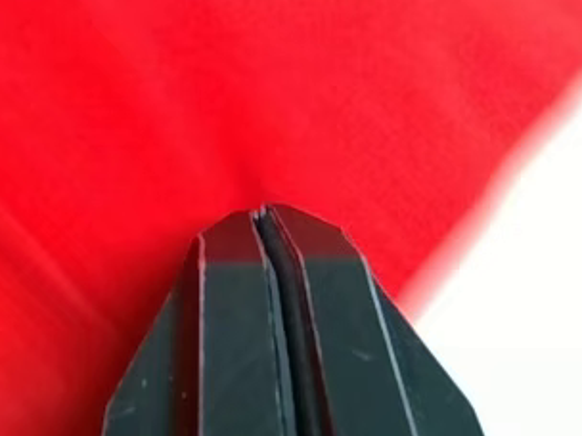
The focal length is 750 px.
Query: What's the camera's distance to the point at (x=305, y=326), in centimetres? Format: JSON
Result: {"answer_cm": 6.8}
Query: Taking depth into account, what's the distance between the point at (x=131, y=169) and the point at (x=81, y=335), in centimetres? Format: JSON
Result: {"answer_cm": 2.3}
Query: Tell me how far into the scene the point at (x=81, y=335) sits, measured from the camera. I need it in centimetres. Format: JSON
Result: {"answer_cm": 8.5}
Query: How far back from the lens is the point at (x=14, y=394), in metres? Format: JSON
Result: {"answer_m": 0.080}
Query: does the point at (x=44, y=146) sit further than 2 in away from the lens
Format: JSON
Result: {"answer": true}
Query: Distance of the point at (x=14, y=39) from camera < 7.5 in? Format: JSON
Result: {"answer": true}
